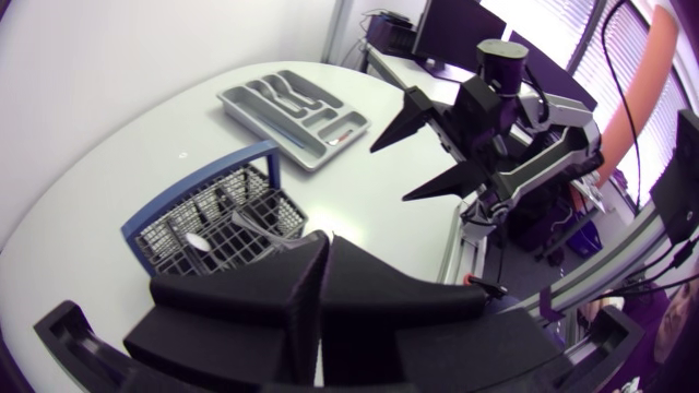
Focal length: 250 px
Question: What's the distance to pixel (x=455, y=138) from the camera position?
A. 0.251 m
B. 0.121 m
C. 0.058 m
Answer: A.

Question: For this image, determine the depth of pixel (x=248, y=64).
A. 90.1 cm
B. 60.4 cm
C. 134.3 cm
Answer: A.

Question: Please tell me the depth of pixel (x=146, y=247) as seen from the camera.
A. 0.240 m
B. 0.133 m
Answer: A.

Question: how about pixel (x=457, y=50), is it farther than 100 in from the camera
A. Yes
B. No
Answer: B.

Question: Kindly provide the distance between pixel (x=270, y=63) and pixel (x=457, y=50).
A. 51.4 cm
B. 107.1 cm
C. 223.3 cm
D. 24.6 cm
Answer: B.

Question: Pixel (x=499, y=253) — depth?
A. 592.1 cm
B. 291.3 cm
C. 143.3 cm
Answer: C.

